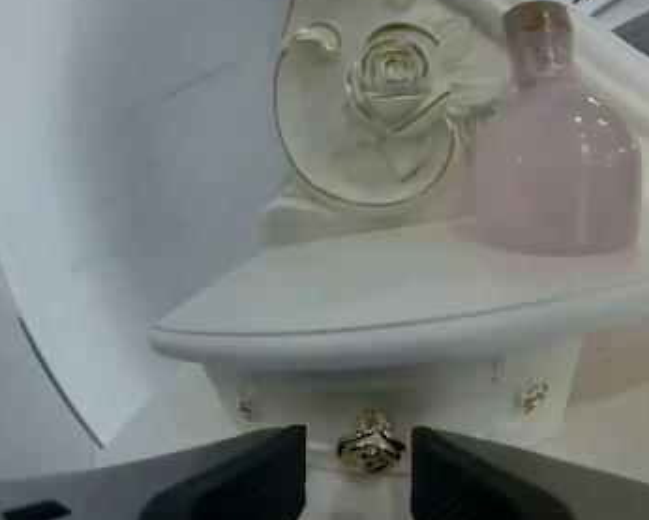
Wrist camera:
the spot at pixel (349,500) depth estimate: 100 mm
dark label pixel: not in the image
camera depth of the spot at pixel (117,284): 327 mm
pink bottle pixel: (558,152)
